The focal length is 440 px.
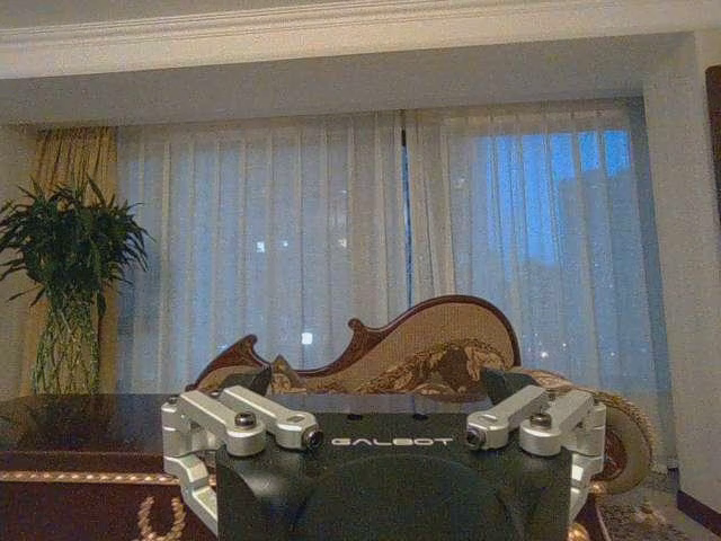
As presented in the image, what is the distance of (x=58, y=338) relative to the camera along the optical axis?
7.492 feet

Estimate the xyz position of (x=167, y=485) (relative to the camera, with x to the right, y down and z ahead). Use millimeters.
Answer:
(-262, 294, 606)

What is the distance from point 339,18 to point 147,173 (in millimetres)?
1817

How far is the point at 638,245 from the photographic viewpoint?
282.6 centimetres

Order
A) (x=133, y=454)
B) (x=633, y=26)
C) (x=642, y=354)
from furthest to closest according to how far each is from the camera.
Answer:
1. (x=642, y=354)
2. (x=633, y=26)
3. (x=133, y=454)

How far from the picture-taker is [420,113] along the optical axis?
3074 millimetres

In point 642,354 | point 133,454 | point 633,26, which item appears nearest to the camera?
point 133,454

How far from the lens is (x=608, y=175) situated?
9.546 ft

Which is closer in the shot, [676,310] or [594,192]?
[676,310]

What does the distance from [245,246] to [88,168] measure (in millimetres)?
1221

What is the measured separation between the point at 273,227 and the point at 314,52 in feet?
4.092

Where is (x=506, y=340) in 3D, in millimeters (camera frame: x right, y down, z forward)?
(754, 338, 2201)

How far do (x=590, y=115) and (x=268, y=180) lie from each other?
224.6 cm

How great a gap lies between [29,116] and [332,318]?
93.19 inches

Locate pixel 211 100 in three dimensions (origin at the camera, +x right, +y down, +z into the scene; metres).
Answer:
(-0.876, -1.048, 2.660)

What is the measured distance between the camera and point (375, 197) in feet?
9.902

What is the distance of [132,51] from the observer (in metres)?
2.277

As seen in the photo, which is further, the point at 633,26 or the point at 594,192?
the point at 594,192

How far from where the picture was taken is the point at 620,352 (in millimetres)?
2744

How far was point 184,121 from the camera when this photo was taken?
9.707ft

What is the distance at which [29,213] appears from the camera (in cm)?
225.3

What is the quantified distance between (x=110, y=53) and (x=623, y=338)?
11.120 ft
